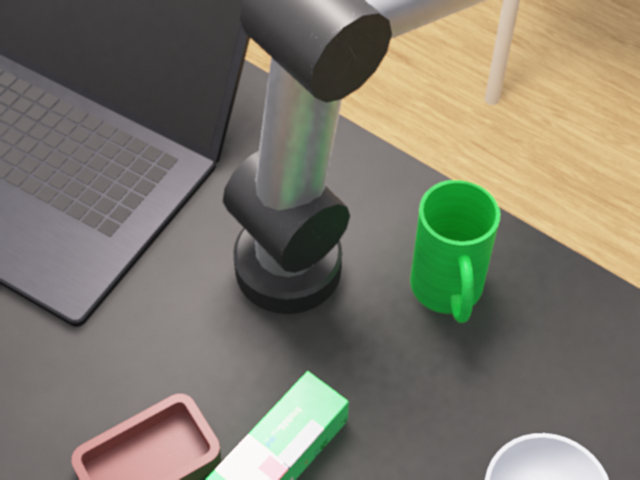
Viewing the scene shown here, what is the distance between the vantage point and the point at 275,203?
915mm

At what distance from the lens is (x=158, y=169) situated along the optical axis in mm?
1093

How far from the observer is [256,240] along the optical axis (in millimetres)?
956

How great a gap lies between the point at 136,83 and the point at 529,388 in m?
0.490

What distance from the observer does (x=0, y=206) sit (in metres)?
1.068

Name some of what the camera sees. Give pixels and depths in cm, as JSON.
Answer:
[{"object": "mug", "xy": [449, 259], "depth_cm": 94.3}]

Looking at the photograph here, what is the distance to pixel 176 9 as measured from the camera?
1.060 m

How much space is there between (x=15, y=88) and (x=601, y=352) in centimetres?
65.0

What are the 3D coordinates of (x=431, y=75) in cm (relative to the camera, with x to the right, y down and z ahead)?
(21.4, -31.6, 211.6)

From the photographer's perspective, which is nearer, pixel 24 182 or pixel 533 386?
pixel 533 386

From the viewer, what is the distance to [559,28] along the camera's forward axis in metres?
2.188

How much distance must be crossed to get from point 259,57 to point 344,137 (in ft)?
3.436

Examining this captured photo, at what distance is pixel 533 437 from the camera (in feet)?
3.007

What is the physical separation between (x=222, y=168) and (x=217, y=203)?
44 millimetres

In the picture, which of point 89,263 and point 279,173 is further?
point 89,263

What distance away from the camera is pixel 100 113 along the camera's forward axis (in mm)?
1135

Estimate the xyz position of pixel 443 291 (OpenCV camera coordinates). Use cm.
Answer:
(11.1, 4.6, 98.6)

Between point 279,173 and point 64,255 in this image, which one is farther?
point 64,255
